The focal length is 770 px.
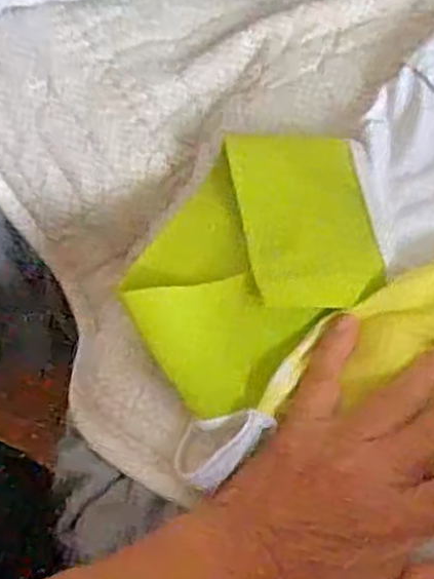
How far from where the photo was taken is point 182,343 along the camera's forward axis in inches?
14.11

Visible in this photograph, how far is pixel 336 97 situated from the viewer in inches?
17.50

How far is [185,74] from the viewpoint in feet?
1.501

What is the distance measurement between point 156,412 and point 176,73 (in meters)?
0.205

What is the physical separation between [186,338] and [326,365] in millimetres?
67

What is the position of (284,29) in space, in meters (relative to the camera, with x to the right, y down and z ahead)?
(0.040, -0.148, 0.464)

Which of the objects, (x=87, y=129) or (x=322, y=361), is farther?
(x=87, y=129)

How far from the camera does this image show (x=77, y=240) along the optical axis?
0.462 metres

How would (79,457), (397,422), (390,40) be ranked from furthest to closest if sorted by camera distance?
(390,40) → (79,457) → (397,422)

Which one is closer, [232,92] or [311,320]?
[311,320]

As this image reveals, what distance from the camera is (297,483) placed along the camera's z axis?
1.088ft

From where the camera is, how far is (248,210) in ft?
1.302

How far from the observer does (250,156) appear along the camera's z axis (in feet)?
1.367

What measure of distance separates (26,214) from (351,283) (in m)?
0.200

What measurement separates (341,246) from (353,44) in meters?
0.138

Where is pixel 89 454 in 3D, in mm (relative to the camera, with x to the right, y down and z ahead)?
(-63, 82, 379)

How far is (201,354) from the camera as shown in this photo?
359 millimetres

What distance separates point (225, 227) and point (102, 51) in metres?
0.138

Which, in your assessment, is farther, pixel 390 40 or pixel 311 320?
pixel 390 40

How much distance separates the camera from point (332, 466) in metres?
0.334

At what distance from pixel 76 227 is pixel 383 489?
9.38 inches

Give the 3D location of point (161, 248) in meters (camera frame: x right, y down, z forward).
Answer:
(-0.026, -0.019, 0.380)

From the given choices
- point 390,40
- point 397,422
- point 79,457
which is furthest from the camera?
point 390,40
